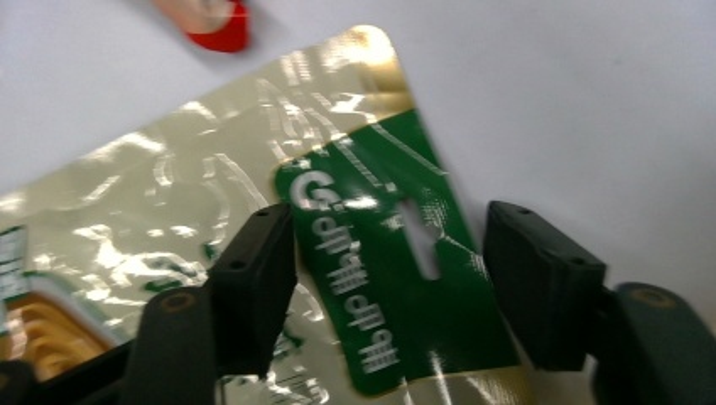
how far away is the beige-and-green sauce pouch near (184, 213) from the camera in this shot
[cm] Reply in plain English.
About 12.0 centimeters from the camera.
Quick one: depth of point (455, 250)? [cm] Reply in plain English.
Its depth is about 10.5 centimeters.
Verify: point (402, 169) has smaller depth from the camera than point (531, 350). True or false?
False.
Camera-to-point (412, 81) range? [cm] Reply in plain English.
It's about 10.6 centimeters away.
